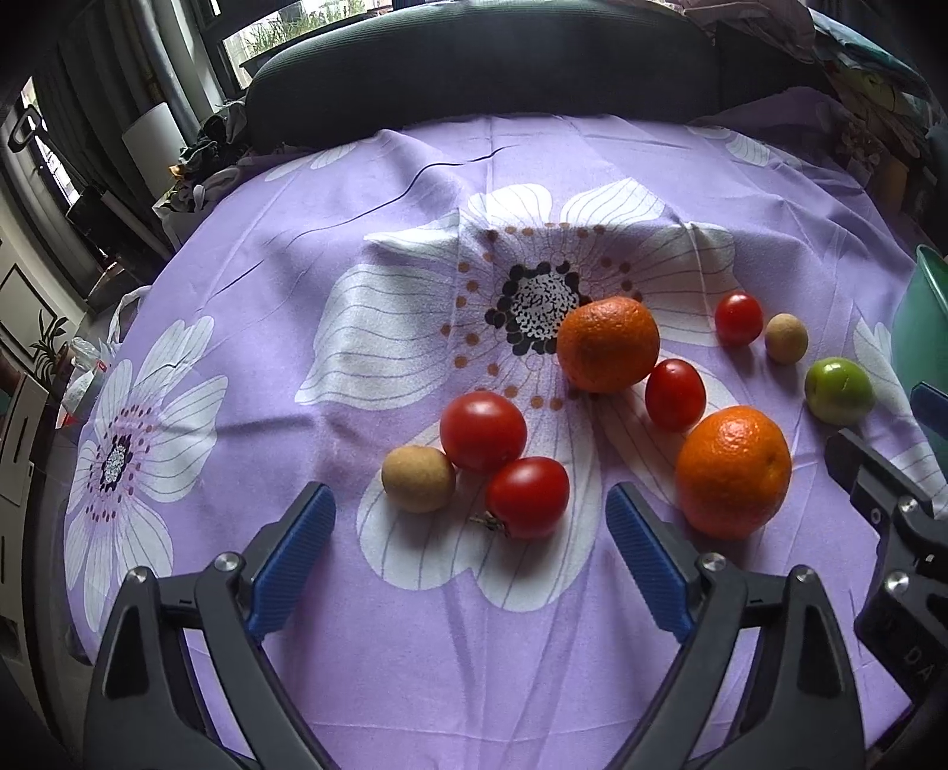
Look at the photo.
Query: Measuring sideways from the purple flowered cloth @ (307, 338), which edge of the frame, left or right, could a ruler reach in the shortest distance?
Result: left
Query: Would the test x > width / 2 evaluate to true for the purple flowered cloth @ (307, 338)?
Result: no
